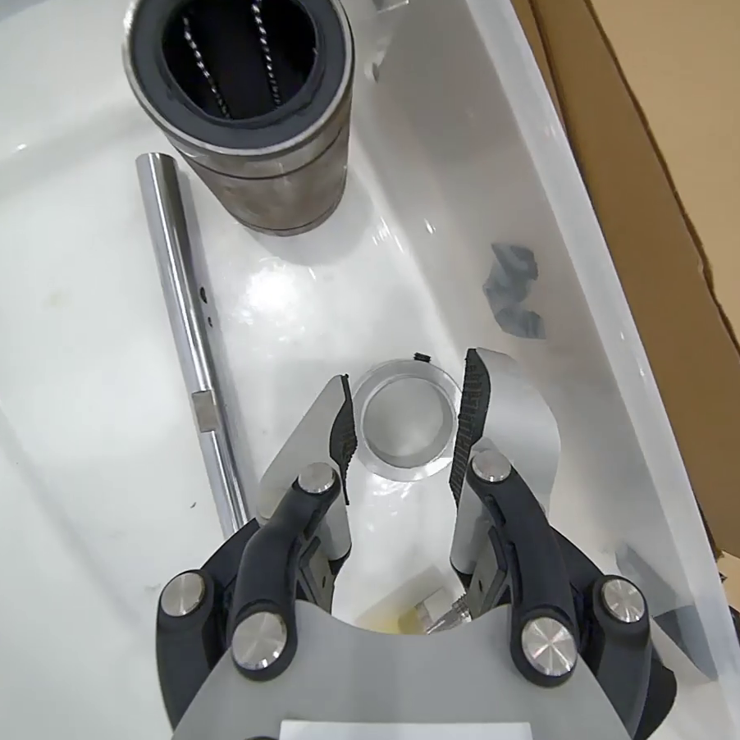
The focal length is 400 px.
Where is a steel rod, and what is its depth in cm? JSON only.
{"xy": [185, 314], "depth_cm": 15.0}
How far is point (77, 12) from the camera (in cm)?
13.2
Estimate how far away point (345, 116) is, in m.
0.10
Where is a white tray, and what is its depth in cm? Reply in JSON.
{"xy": [575, 281], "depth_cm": 8.4}
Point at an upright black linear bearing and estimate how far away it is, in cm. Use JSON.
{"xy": [248, 101], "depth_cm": 11.3}
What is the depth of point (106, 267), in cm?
14.7
